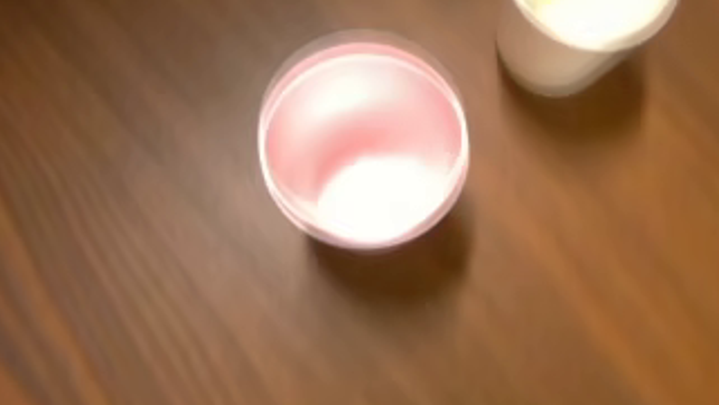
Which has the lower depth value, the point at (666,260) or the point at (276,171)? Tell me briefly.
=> The point at (276,171), I think.
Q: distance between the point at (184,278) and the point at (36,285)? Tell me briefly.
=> Around 6.4 cm, point to point.
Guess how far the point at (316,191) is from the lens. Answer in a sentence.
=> That's 35.9 cm.
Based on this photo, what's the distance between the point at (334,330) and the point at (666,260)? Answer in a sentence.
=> I get 16.8 cm.
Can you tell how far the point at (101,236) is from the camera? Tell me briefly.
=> Roughly 36.4 cm from the viewpoint.
